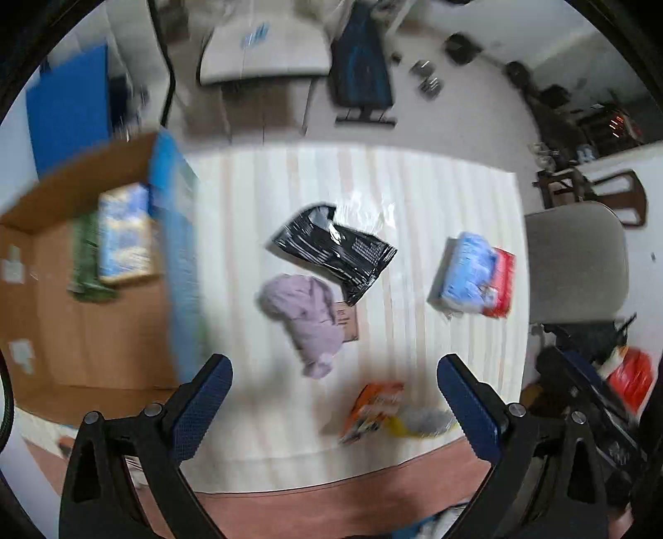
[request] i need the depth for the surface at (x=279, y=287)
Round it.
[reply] I'd say 27 centimeters.
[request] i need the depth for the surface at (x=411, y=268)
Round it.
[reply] I'd say 31 centimeters.
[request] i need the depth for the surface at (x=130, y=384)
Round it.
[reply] I'd say 22 centimeters.
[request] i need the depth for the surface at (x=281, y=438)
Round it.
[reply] I'd say 28 centimeters.
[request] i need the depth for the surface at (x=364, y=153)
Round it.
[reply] I'd say 30 centimeters.
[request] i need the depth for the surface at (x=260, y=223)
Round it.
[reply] I'd say 27 centimeters.
